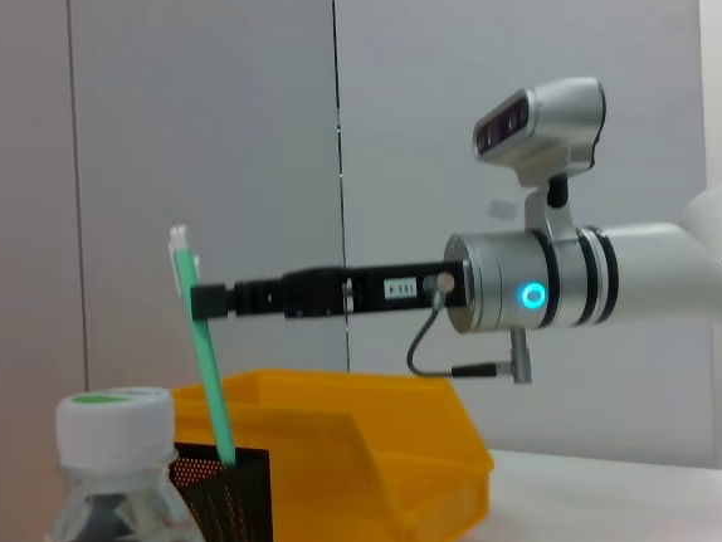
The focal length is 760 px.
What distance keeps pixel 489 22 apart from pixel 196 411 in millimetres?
556

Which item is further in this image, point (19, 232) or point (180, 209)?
point (180, 209)

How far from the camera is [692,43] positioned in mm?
769

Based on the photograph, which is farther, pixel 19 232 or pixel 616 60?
pixel 616 60

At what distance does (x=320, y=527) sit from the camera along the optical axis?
1.588 feet

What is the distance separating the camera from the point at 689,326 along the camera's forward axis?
0.772m

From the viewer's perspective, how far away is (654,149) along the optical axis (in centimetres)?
78.5

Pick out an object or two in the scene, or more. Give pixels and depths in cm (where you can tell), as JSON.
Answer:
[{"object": "holder", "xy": [219, 512], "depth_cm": 38.5}, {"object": "knife", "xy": [200, 351]}]

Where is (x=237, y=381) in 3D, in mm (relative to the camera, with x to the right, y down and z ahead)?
(-103, 92, 634)

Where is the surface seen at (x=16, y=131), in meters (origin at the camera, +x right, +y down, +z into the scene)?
(-0.239, -0.097, 0.535)

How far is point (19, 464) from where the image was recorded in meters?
0.524

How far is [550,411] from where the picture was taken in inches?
32.72

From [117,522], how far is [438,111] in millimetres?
731

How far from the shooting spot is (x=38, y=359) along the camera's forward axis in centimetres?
54.0

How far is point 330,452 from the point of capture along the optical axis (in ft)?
1.549

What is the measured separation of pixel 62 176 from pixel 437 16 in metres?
0.488

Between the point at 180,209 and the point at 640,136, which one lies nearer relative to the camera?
the point at 180,209

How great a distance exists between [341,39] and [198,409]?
557 millimetres
